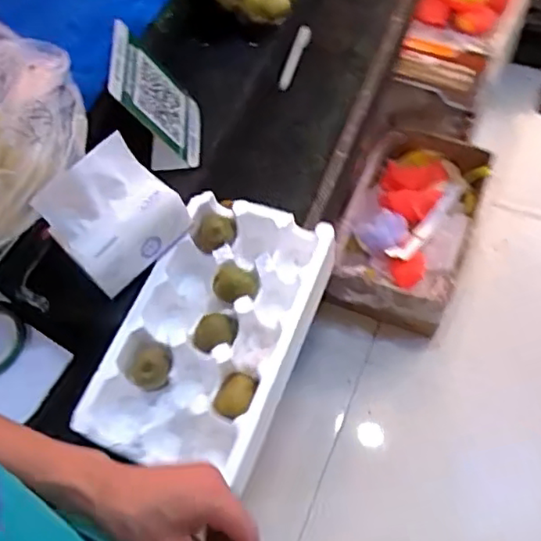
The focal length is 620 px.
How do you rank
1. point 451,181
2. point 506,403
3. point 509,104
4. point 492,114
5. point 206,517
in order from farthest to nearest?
point 509,104 → point 492,114 → point 451,181 → point 506,403 → point 206,517

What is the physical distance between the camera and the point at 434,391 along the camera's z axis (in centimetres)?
158.4

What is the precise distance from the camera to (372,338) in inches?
65.76

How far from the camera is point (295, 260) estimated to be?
0.80 meters

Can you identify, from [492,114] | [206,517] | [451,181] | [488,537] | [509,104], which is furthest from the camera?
[509,104]

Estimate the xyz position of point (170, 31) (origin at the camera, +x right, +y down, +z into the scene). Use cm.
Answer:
(-14.3, -34.3, 88.4)

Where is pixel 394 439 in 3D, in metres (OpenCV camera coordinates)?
(0.307, 0.419, 1.552)

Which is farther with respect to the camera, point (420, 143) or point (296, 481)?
point (420, 143)

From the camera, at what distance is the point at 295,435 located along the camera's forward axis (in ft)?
5.25

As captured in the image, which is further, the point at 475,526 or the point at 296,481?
the point at 296,481

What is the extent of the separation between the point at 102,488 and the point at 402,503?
1.16 metres

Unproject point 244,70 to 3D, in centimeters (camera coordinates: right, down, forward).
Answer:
(-3.8, -29.0, 89.4)

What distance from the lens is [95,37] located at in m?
0.83

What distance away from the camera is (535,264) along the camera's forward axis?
5.328 feet

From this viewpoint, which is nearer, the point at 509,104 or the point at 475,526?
the point at 475,526

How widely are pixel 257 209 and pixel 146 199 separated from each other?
13.8 cm

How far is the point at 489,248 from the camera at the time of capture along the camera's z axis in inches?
63.97

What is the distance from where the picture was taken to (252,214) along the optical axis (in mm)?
769

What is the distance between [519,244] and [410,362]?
1.392ft

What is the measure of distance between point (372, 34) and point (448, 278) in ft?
2.21

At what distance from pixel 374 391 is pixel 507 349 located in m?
0.35

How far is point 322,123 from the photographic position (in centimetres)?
96.0

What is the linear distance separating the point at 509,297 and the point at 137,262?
1.18m
